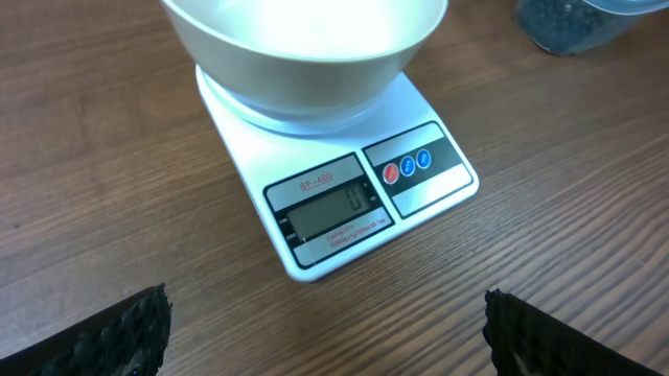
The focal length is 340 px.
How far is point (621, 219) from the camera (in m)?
0.274
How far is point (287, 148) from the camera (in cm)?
22.2
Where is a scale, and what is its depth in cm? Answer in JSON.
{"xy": [347, 186], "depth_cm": 22.1}
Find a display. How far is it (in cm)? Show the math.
Pixel: (332, 208)
Endpoints: (293, 227), (364, 193)
Size in pixels = √((364 - 293)² + (227 - 193)²) = 79 px
Real size ≈ 5.2 cm
Distance from the camera = focal length · real size / size in pixels = 340 · 5.2 / 79 = 22.4 cm
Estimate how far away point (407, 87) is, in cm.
26.6
